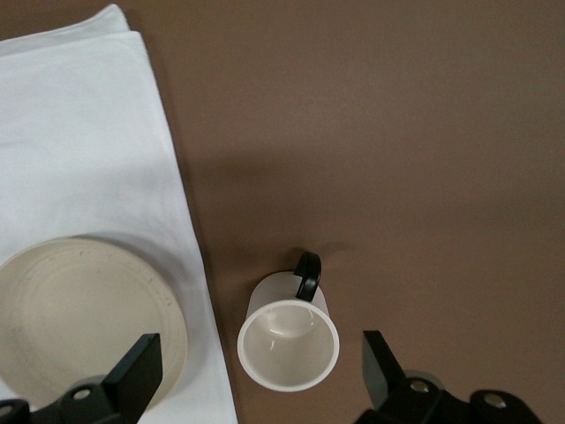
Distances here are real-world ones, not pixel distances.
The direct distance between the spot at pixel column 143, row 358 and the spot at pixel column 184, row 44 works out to 31.1cm.
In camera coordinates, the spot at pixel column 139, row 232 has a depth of 37.5cm.
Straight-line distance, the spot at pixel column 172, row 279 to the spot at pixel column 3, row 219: 19.4cm.
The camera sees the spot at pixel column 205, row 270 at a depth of 38.9cm.
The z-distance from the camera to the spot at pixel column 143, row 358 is 13.0cm.
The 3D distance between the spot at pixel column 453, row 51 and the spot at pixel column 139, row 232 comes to 37.9cm.
